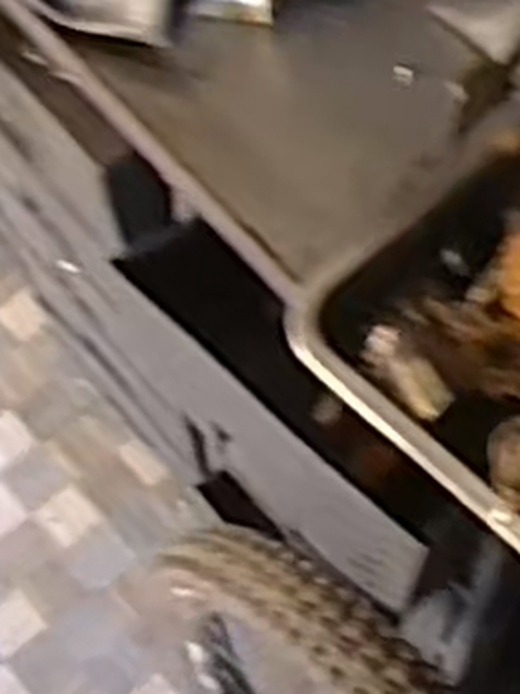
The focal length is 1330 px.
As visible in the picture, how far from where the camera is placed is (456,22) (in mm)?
836

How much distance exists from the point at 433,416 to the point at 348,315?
86mm

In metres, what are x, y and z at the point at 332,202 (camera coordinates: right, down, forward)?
(0.044, -0.085, 0.799)

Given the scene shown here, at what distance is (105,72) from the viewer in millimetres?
861

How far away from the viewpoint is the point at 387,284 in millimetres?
700

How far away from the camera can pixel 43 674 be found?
1516 millimetres

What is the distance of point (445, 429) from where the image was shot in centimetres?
63.6

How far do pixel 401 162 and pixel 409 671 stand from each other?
1.067ft

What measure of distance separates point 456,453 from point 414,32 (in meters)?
0.33

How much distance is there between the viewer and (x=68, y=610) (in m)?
1.61

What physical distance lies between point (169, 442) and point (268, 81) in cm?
63.9

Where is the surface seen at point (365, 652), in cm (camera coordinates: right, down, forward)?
(6.9, 20.3, 86.6)

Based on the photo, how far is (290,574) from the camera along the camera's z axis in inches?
36.80

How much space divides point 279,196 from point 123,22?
146 millimetres

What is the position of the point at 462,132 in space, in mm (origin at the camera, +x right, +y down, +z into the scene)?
(123, -129, 811)

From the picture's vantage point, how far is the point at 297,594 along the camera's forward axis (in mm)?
914

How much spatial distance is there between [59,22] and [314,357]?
0.32m

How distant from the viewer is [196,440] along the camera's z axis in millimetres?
1390
